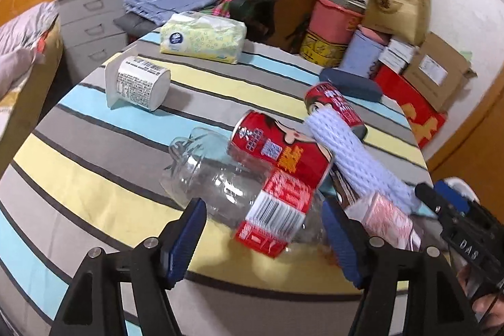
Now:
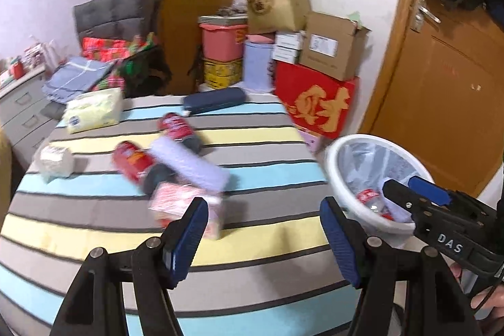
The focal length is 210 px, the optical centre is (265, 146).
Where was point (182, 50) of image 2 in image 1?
[289, 13]
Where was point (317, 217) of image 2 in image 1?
hidden
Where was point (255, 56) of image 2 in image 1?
[362, 50]
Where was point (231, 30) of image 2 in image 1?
[347, 13]
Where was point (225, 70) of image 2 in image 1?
[326, 50]
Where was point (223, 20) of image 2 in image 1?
[343, 1]
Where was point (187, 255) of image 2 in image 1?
on the gripper
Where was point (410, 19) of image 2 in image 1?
out of view
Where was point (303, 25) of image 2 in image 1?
[420, 41]
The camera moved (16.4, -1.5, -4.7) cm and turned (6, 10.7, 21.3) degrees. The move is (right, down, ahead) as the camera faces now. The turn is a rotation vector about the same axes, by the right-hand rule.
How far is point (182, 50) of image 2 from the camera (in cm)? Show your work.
Same point in image 1: (289, 13)
Lens distortion: too large to triangulate
Depth ≈ 96.7 cm
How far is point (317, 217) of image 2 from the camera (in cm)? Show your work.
Same point in image 1: hidden, so can't triangulate
Depth ≈ 25.6 cm
